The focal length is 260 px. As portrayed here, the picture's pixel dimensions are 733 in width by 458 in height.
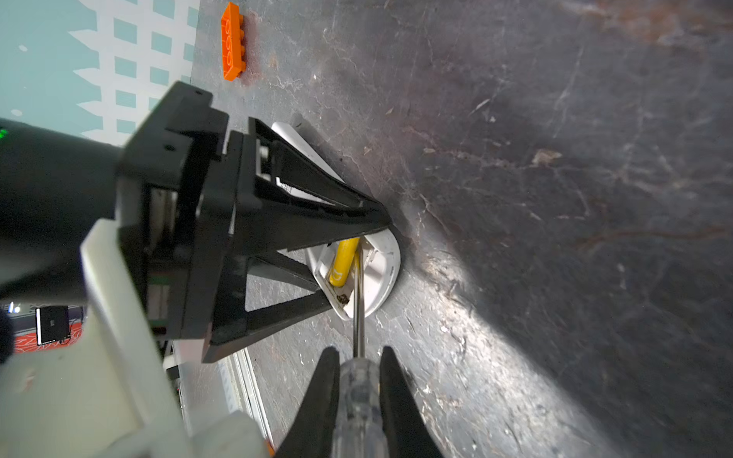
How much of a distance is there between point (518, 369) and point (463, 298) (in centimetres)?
3.0

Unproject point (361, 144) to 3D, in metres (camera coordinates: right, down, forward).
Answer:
(-0.003, -0.048, 0.154)

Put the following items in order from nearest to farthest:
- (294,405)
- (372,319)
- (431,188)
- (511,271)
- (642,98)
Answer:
(642,98) → (511,271) → (431,188) → (372,319) → (294,405)

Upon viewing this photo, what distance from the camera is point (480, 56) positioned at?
103 millimetres

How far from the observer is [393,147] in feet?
0.451

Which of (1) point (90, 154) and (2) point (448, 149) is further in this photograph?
(2) point (448, 149)

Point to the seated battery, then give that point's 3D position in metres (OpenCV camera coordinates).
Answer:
[344, 261], at (-0.012, 0.017, 0.144)

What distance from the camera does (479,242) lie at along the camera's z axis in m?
0.109

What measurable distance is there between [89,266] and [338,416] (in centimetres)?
7.2

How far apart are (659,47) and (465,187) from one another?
2.48 inches

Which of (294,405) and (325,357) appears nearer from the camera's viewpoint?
(325,357)

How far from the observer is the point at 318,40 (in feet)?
0.584

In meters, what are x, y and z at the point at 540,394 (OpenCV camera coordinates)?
(0.063, 0.056, 0.098)

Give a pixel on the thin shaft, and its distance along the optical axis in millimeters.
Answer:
(359, 313), 112 millimeters

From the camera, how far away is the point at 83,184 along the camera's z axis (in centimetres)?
7.8

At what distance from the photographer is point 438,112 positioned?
0.388 ft

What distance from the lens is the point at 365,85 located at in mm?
149

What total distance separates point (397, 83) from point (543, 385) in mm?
137

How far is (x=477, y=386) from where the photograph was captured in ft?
0.374

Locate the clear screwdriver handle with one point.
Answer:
(359, 398)
